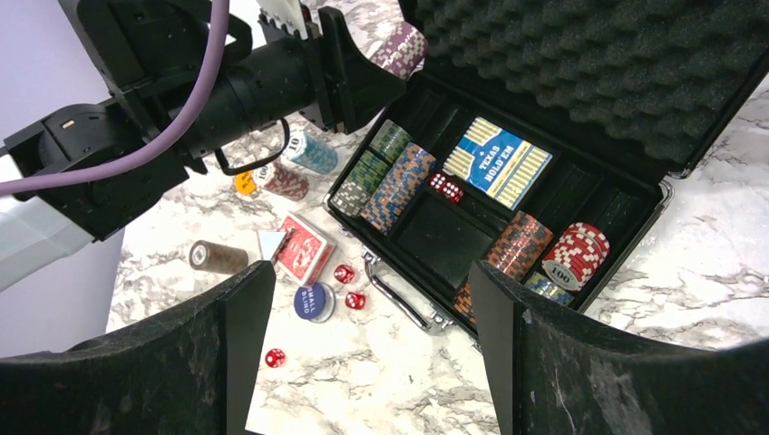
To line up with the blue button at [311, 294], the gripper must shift left.
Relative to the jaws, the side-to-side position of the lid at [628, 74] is 180 millimetres right.
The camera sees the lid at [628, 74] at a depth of 281 millimetres.
